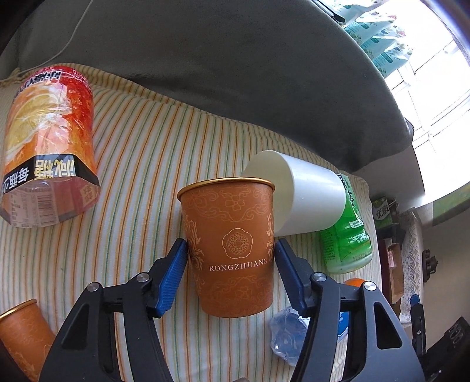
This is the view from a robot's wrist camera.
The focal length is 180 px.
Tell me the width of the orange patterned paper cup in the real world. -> ~5.3 centimetres
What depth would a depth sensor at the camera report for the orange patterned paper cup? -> ~9.6 centimetres
